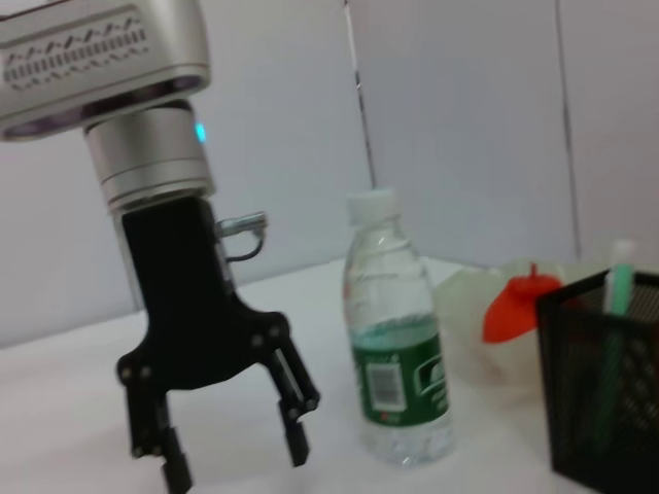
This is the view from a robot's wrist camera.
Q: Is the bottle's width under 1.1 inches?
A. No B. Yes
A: A
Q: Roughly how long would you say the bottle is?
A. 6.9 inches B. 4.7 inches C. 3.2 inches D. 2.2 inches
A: A
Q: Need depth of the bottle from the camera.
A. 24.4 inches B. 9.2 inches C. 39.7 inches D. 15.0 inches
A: D
